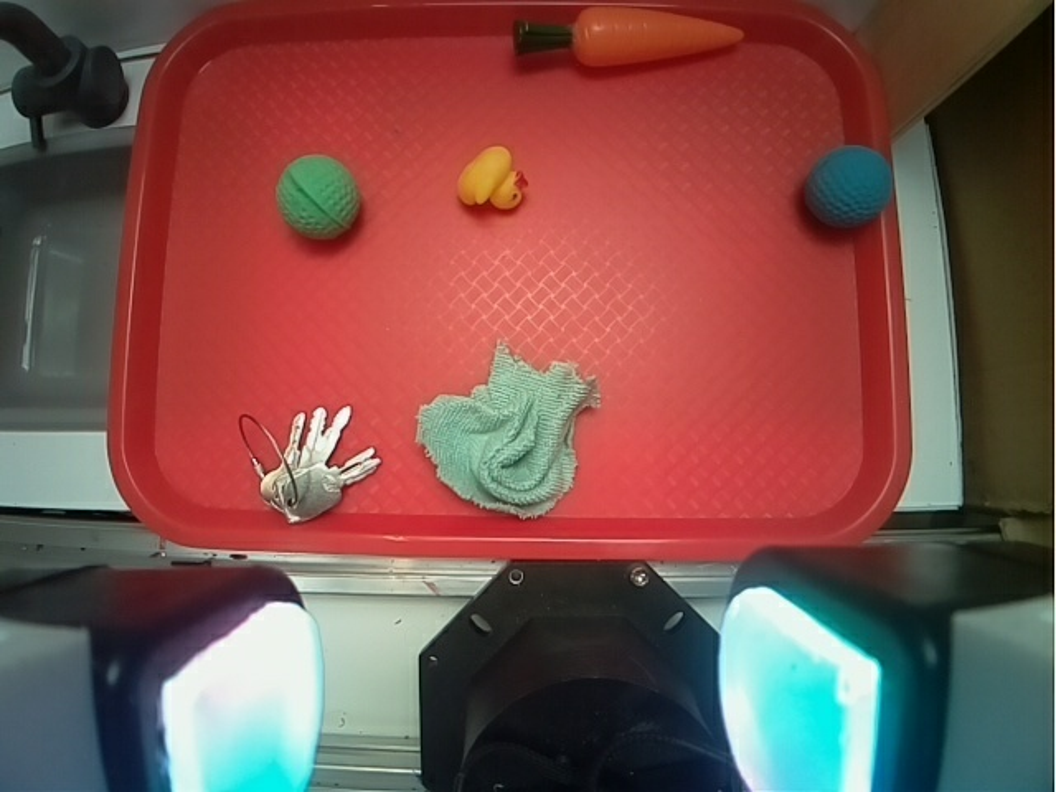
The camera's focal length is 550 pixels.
- For my lab report, what is the width of the blue ball, in m? Roughly is fine. Answer in a sentence.
- I'd put it at 0.04 m.
- The tray at pixel [149, 330] to the blue ball at pixel [848, 185], how far, in m? Roughly is fine. Tell me briefly.
- Looks like 0.37 m.
- Work out how far the tray is from the camera's viewpoint. [m] Roughly is fine. Answer in a sentence.
- That's 0.28 m.
